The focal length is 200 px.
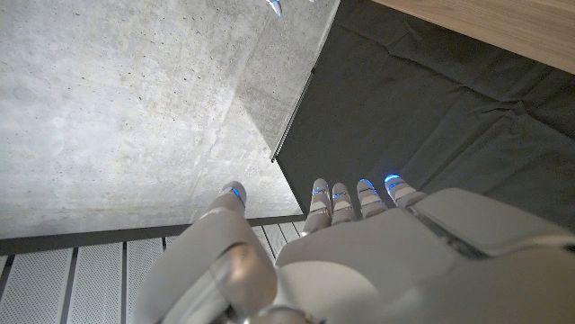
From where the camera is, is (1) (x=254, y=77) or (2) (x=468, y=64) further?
(1) (x=254, y=77)

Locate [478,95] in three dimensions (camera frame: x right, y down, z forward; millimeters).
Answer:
(511, -188, 536)

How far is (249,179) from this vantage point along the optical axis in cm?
146.4

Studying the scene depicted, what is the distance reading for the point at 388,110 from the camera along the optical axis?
738mm

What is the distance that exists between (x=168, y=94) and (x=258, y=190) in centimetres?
90.5

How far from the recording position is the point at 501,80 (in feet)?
1.64

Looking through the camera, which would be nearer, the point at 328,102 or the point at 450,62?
the point at 450,62

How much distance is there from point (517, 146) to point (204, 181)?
4.471 ft

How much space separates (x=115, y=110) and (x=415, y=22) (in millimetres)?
1162

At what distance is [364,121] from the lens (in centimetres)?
81.8

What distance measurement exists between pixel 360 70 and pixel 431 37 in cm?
25.6

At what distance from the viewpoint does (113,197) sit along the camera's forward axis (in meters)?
1.07

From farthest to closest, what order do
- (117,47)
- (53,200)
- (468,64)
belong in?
(53,200) → (117,47) → (468,64)

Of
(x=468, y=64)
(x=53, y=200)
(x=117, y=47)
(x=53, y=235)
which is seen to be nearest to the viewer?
(x=468, y=64)

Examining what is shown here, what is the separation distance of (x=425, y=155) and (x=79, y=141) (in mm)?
1325

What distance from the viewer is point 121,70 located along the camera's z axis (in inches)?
29.26

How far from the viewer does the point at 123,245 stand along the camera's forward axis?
1.19 metres

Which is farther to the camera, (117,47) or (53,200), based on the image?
(53,200)

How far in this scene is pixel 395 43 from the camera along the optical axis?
0.71 meters

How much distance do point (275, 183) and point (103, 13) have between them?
4.089 feet

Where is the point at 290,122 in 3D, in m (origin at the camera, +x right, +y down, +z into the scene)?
(0.013, -0.279, 1.238)

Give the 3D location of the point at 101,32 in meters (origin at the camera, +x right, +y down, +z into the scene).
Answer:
(-0.615, -0.420, 0.656)

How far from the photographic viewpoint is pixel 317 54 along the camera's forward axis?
1059 mm
